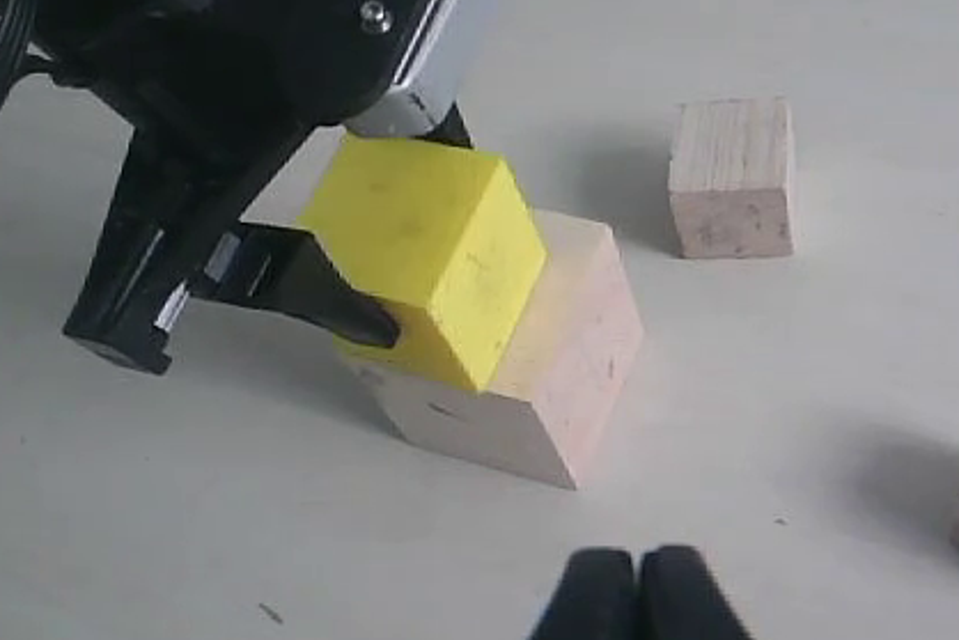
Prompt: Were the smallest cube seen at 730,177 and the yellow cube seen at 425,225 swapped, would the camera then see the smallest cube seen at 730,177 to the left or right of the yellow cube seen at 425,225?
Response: Left

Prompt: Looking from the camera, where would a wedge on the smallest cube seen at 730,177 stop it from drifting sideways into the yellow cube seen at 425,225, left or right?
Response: Left

